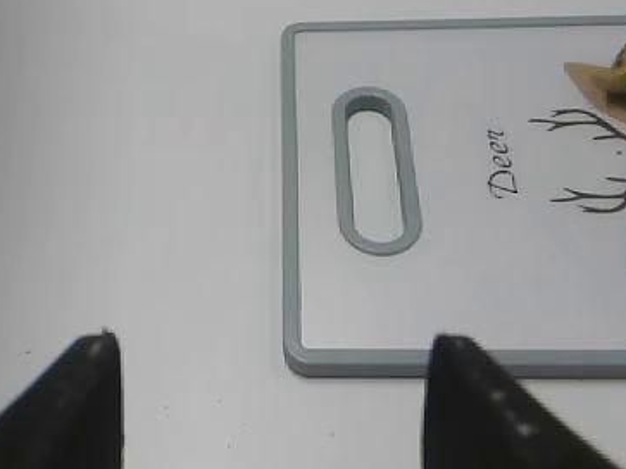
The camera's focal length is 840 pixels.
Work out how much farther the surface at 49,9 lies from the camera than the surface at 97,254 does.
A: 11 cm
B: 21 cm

A

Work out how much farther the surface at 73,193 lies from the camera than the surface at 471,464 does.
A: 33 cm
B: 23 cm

A

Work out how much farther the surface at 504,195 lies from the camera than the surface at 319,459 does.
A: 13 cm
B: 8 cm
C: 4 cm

B

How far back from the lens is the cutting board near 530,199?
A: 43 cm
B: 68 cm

A

